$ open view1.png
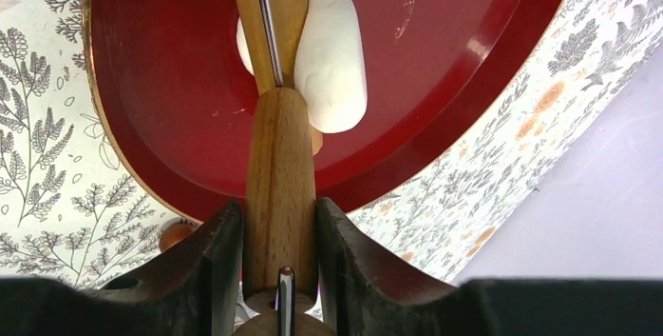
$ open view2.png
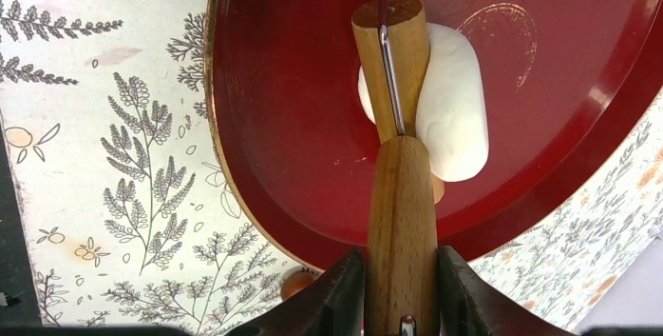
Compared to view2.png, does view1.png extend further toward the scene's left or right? Right
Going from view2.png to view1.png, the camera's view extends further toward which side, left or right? Right
